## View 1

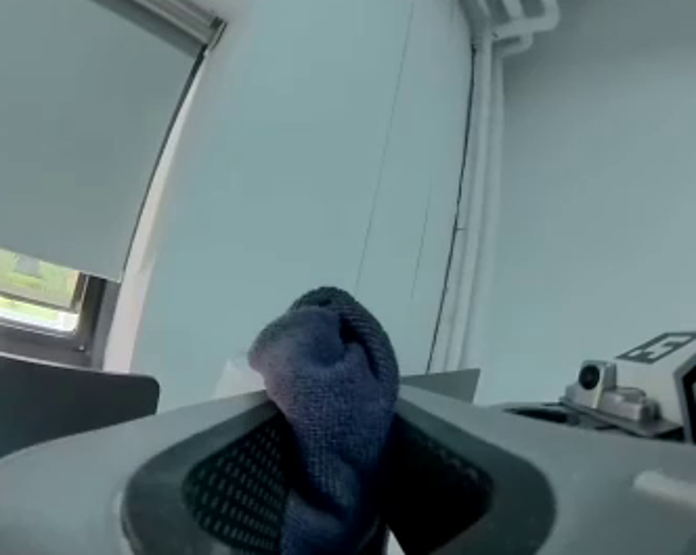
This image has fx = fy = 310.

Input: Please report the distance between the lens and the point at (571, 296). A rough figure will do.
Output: 114 centimetres
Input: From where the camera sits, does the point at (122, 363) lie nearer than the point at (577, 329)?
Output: Yes
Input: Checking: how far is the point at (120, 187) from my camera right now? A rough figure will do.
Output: 54 centimetres
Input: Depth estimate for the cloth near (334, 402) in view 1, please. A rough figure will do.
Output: 9 centimetres
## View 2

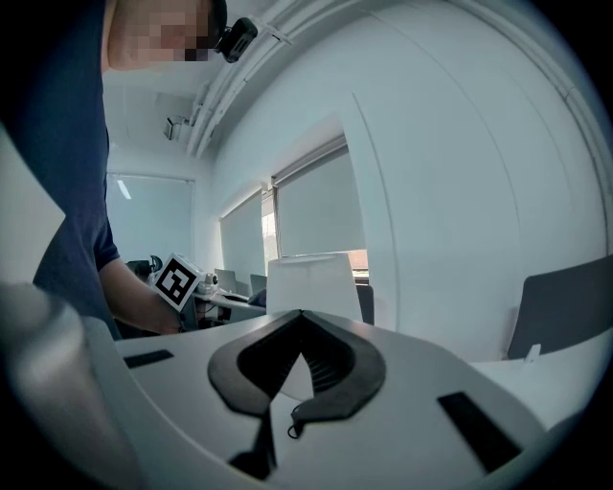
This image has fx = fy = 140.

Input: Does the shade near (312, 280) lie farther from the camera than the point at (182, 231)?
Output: No
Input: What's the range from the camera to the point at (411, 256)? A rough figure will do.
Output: 41 centimetres
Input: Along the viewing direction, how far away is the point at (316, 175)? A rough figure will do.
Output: 86 centimetres
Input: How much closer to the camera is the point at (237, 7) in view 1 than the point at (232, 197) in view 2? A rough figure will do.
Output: 86 centimetres
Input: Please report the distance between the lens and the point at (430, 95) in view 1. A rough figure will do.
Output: 105 centimetres
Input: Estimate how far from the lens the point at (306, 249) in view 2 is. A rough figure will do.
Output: 94 centimetres
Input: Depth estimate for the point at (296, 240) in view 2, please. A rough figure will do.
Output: 99 centimetres
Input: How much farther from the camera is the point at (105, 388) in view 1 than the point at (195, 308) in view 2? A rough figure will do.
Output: 19 centimetres
